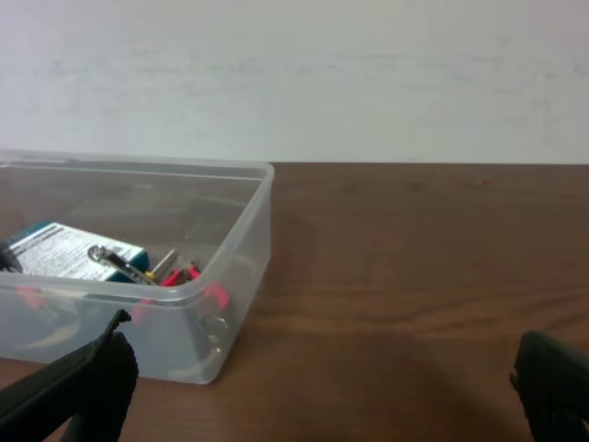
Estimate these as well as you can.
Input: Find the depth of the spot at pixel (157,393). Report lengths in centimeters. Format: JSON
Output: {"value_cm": 28.4}
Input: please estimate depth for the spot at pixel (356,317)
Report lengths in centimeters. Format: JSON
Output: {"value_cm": 33.4}
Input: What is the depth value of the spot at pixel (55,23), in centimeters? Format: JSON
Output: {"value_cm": 55.7}
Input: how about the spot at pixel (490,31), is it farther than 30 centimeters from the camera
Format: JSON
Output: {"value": true}
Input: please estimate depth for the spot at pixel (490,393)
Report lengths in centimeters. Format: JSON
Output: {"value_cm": 26.3}
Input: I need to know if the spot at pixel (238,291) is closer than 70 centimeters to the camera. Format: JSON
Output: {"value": true}
